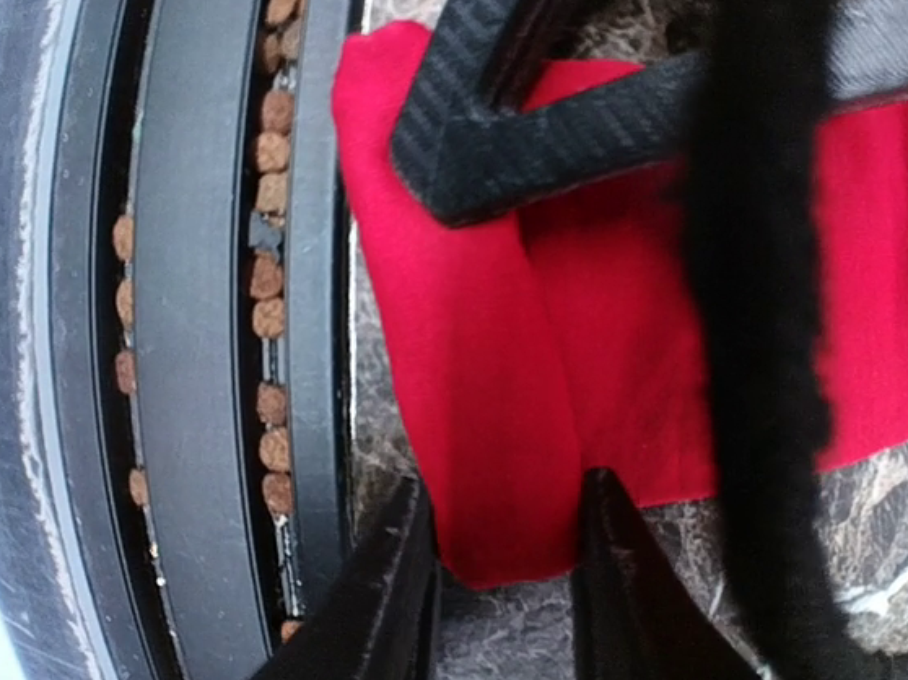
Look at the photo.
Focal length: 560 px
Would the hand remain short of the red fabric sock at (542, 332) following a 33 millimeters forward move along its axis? nope
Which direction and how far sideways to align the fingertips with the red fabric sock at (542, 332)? I need to move sideways to line up with the red fabric sock at (542, 332), and the move is 5 millimeters right.
